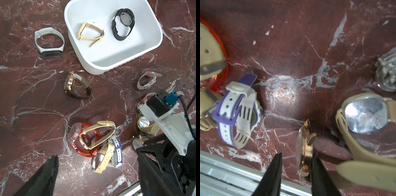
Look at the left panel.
jaw tips to the brown-strap watch at (x=77, y=87) forward along the gripper's pointing direction = 19.4 centimetres
the brown-strap watch at (x=77, y=87) side relative to gripper (left/right) = left
